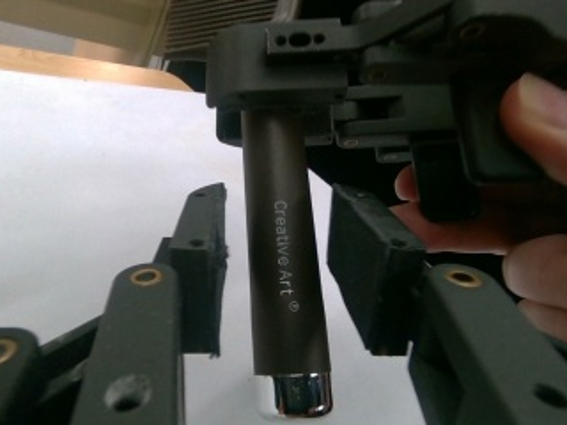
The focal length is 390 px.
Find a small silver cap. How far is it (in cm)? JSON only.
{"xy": [295, 395], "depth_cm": 9.6}
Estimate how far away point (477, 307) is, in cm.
6.3
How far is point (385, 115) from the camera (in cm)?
14.5
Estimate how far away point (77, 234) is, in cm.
21.2
